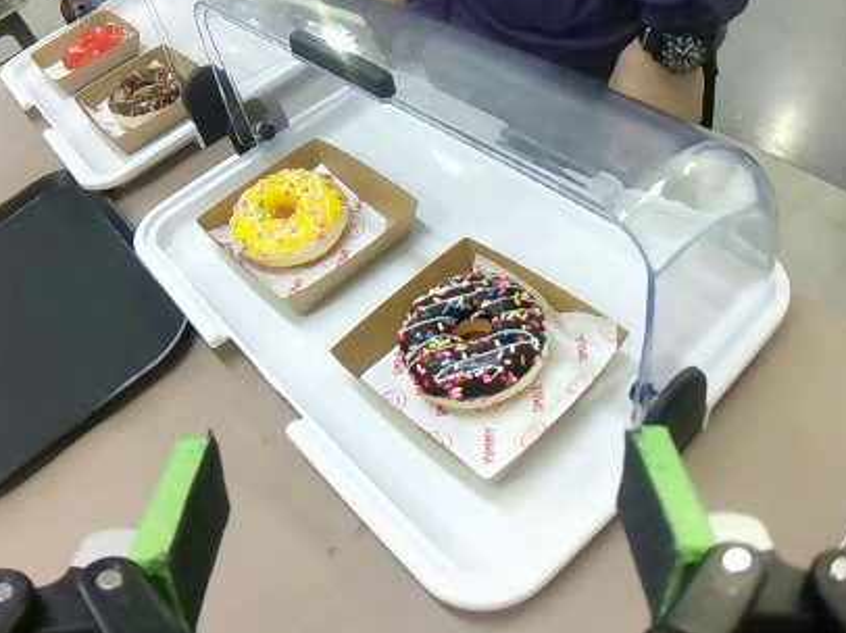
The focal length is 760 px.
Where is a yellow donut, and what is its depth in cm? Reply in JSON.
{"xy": [288, 221], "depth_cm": 56.4}
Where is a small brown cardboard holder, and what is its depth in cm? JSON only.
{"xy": [311, 284], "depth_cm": 53.7}
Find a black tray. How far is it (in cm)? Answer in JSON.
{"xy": [32, 323], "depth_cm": 62.2}
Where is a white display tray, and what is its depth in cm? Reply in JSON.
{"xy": [482, 544], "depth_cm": 39.1}
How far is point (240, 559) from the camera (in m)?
0.438
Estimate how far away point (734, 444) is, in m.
0.383
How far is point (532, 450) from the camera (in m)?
0.420
